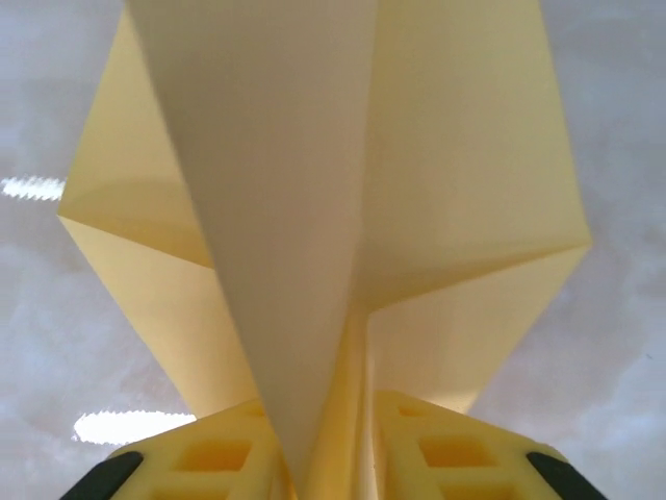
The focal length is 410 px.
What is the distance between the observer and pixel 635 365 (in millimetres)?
103

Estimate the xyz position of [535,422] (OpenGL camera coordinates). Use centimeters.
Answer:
(5.3, -4.4, -10.7)

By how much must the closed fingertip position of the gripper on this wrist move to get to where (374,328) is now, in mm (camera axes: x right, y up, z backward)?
(8, 19, 3)

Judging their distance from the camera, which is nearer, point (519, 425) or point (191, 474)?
point (191, 474)

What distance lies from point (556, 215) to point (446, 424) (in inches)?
2.00

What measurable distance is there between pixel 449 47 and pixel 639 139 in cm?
4.7

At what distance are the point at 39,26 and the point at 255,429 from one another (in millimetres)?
84

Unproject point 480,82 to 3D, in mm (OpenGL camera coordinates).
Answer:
(29, 34, -80)

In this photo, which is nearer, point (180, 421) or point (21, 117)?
point (21, 117)

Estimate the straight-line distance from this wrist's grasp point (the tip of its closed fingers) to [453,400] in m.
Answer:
0.030

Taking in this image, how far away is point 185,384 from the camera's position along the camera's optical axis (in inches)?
3.92

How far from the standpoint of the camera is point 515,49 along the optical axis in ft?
0.261

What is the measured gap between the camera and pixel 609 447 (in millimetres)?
110

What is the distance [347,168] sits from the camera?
0.264 ft

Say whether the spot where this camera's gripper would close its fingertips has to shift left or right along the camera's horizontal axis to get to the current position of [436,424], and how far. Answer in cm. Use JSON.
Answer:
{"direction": "right", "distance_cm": 1.8}

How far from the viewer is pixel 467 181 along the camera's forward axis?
3.33 inches

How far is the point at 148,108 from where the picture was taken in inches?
3.24

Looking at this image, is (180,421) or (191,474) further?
(180,421)

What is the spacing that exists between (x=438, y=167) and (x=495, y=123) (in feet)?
0.047

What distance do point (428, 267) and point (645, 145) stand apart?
0.054m

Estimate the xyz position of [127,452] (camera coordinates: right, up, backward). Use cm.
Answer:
(-3.2, -3.1, -6.4)

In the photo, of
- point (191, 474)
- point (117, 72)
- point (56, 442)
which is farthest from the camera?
point (56, 442)

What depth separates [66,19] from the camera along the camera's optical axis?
2.97 inches

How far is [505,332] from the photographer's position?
9.7cm

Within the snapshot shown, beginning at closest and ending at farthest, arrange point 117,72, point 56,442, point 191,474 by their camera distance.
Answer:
point 191,474
point 117,72
point 56,442

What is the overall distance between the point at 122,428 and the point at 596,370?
12.0 cm
